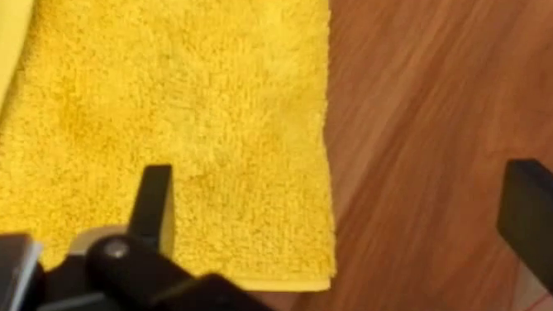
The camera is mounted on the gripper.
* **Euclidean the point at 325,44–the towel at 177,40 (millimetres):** 66
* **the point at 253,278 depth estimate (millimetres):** 263
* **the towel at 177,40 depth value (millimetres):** 246
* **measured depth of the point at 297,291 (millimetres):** 273
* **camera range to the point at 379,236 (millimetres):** 284
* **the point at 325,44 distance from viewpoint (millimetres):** 267
